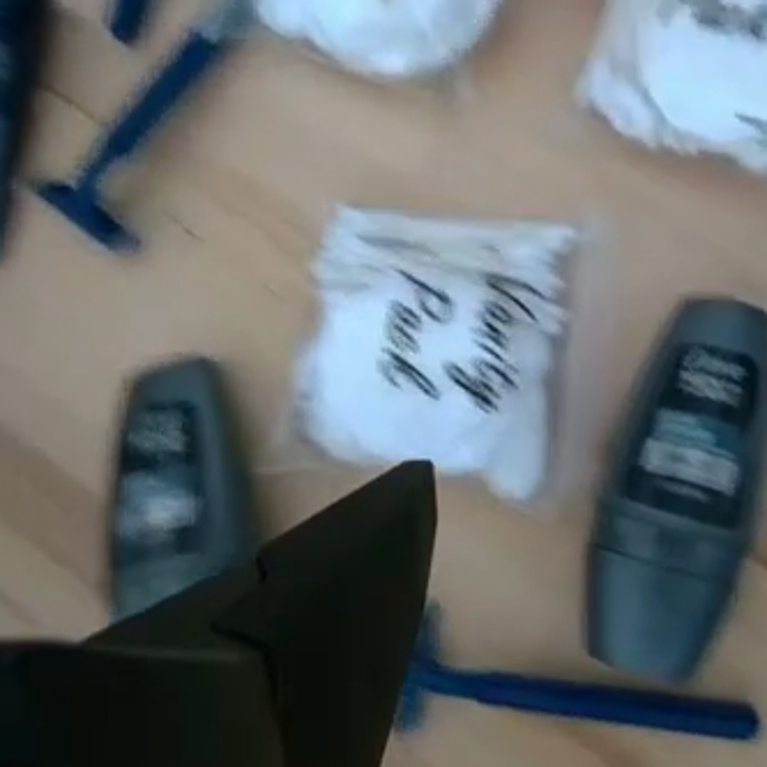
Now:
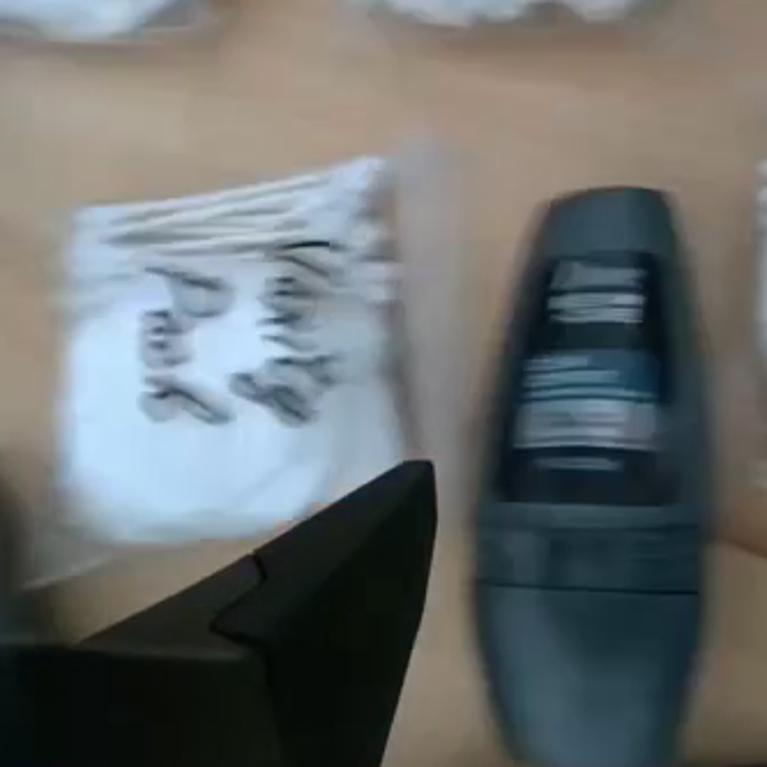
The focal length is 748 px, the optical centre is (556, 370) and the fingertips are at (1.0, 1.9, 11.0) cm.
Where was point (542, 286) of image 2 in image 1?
[675, 360]
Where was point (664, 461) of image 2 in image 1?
[730, 501]
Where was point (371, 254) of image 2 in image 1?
[552, 298]
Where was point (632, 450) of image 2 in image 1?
[713, 489]
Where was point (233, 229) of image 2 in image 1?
[459, 254]
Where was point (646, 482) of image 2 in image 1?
[715, 511]
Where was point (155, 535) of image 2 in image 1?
[364, 460]
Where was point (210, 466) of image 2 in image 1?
[419, 425]
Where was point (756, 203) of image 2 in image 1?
out of view
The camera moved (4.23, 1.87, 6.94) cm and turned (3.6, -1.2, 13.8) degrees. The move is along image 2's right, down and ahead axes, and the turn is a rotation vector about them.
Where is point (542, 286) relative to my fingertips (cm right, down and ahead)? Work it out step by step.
Same point in image 1: (675, 360)
Lens distortion: small
Corrected for the turn = (675, 360) rotated by (-3.6, 1.2, -13.8) degrees = (691, 377)
Parallax in x = 691 - 542 = 149 px
Pixels from centre = 691 - 556 = 135 px
Depth = (focal length · move right - pixels from centre · move ahead) / parallax = (748 · 4.23 - 135 · 6.94) / 149 = (3164.04 - 936.9) / 149 = 2227.14 / 149 = 14.9 cm
Right of the camera = (x - centre x) · depth / focal length = (542 - 556) · 14.9 / 748 = -0.3 cm
Down from the camera = (y - centre y) · depth / focal length = (286 - 370) · 14.9 / 748 = -1.7 cm
Offset = (right, down, depth) - fingertips = (-0.3, -1.7, 14.9) - (1.0, 1.9, 11.0) = (-1.3, -3.6, 3.9) cm
Is that point where the fingertips would close? no
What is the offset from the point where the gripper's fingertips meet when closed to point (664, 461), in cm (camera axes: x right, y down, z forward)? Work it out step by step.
Same point in image 1: (730, 501)
Lens distortion: small
Corrected for the turn = (730, 501) rotated by (-3.6, 1.2, -13.8) degrees = (781, 502)
Parallax in x = 781 - 664 = 117 px
Pixels from centre = 781 - 556 = 225 px
Depth = (focal length · move right - pixels from centre · move ahead) / parallax = (748 · 4.23 - 225 · 6.94) / 117 = (3164.04 - 1561.5) / 117 = 1602.54 / 117 = 13.7 cm
Right of the camera = (x - centre x) · depth / focal length = (664 - 556) · 13.7 / 748 = 2.0 cm
Down from the camera = (y - centre y) · depth / focal length = (461 - 370) · 13.7 / 748 = 1.7 cm
Offset = (right, down, depth) - fingertips = (2.0, 1.7, 13.7) - (1.0, 1.9, 11.0) = (1.0, -0.2, 2.7) cm
Is that point where the fingertips would close? no
